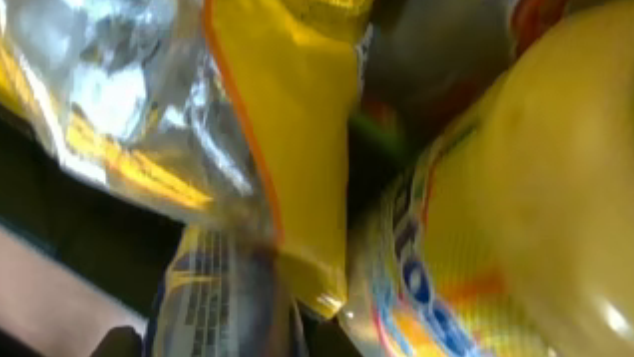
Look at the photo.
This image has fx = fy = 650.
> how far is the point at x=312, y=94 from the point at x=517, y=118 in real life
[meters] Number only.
0.031
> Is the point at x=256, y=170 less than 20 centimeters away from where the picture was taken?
yes
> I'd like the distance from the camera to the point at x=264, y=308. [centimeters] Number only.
8.7
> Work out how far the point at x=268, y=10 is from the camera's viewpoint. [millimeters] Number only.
97
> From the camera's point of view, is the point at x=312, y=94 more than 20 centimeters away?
no
